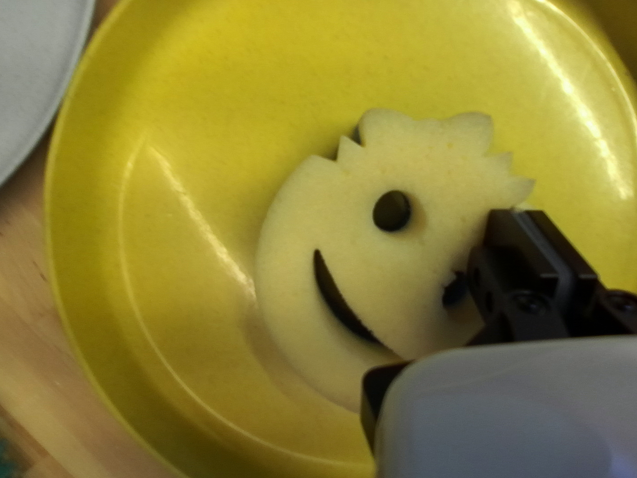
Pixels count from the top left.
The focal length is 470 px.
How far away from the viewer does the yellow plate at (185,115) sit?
185 mm
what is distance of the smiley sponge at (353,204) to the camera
157 mm
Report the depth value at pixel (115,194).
189 mm
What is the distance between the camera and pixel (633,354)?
76 mm
